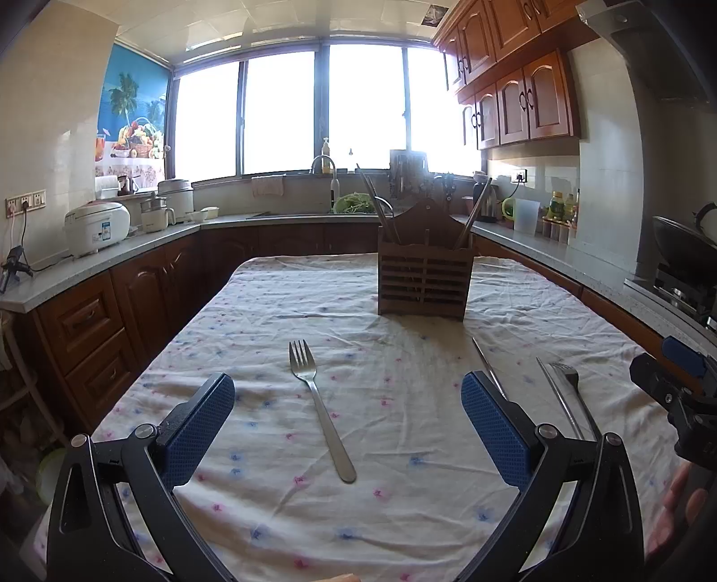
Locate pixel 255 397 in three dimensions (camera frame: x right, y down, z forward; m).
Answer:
(-0.089, 0.104, 0.252)

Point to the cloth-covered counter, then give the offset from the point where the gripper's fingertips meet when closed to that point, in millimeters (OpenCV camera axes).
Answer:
(251, 323), offset (-141, 10, 273)

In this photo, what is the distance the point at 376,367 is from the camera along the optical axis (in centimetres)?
30.4

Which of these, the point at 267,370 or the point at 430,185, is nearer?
the point at 267,370

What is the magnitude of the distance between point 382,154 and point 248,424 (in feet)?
6.743

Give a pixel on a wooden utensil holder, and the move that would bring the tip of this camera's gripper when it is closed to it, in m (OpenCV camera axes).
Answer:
[423, 273], offset (0.116, -0.065, 0.267)

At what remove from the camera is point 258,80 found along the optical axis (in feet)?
5.458

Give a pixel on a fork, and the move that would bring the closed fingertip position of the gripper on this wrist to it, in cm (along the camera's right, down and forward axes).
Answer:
[318,405], offset (-2.4, 7.0, 11.3)

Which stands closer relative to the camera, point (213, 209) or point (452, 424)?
point (452, 424)

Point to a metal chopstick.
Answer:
(488, 365)

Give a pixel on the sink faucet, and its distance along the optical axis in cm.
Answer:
[335,192], 169.8 cm

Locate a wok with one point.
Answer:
(683,249)

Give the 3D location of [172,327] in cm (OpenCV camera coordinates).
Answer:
(-81.5, 15.7, 112.0)

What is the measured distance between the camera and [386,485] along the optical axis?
164 millimetres

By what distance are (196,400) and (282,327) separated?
315 mm

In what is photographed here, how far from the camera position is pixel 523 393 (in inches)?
9.45

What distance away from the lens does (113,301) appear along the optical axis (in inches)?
28.76

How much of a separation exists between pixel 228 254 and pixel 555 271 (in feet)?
4.843

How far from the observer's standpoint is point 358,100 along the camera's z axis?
1744 mm

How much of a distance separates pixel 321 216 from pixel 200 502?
133.7 cm

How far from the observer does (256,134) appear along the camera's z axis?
1841 millimetres

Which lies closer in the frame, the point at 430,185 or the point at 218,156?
the point at 430,185

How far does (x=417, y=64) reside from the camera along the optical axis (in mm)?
1595
